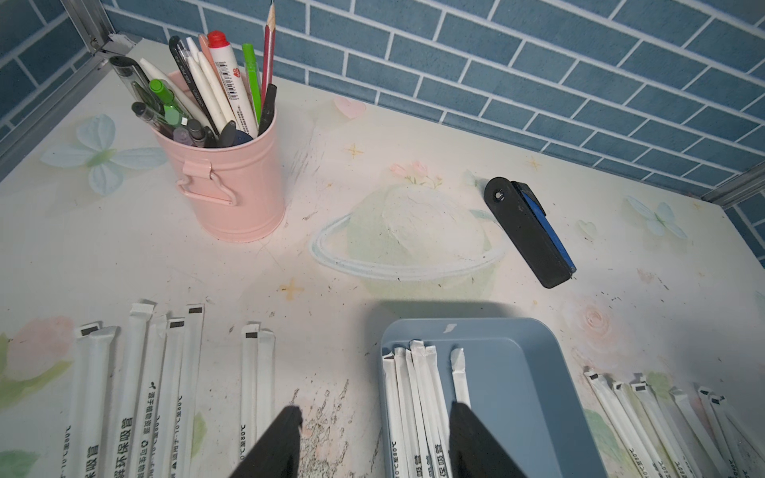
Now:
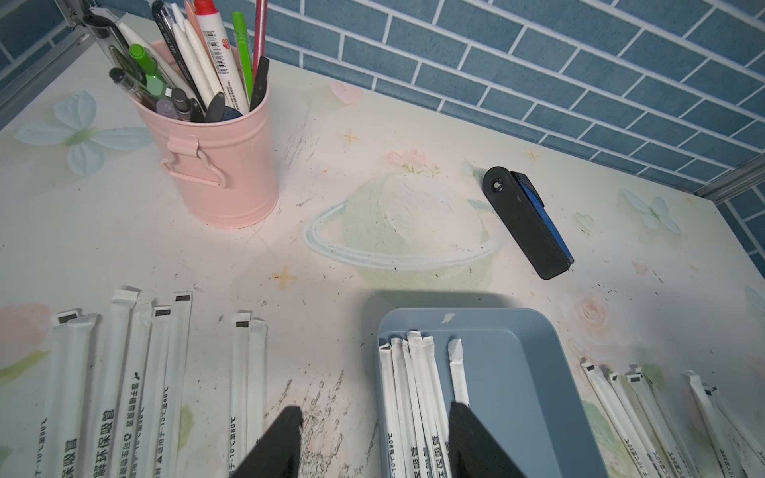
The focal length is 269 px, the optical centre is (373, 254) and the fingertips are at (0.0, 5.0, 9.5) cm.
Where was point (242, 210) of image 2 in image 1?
[251, 225]
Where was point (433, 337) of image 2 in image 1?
[435, 347]
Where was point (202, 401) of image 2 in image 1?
[213, 410]
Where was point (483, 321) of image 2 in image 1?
[485, 331]
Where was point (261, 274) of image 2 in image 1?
[269, 286]
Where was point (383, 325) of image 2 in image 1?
[386, 335]
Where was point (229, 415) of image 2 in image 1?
[239, 423]
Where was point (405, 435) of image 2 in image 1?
[409, 443]
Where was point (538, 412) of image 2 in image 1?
[541, 420]
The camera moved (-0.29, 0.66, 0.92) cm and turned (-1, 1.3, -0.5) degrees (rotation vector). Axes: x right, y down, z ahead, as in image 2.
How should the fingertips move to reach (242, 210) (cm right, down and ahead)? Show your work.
Same point in image 1: (251, 225)
Lens distortion: small
Corrected for the turn = (251, 225) rotated by (1, -1.3, 0.5) degrees = (244, 219)
Disparity in y = 219 - 210 = 9 px, too small to triangulate
Depth by eye ≈ 25.8 cm
Right of the camera = (x - centre x) · depth / focal length = (242 - 373) · 25.8 / 269 = -12.6 cm
Down from the camera = (y - centre y) · depth / focal length = (210 - 254) · 25.8 / 269 = -4.2 cm
From the fingertips = (right, down, depth) - fingertips = (-12.6, -4.2, 25.8) - (0.0, 5.0, 9.5) = (-12.6, -9.2, 16.3) cm
If I closed now, would that point be between the fingertips? no
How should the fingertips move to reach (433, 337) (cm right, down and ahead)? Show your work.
Same point in image 1: (435, 347)
Lens distortion: small
Corrected for the turn = (435, 347) rotated by (1, -1.3, 0.5) degrees = (427, 342)
Disparity in x = 427 - 433 = -6 px, too small to triangulate
Depth by eye ≈ 27.2 cm
Right of the camera ≈ 6.0 cm
Down from the camera ≈ 7.8 cm
From the fingertips = (right, down, depth) - fingertips = (6.0, 7.8, 27.2) - (0.0, 5.0, 9.5) = (6.0, 2.8, 17.7) cm
If I closed now, would that point be between the fingertips? no
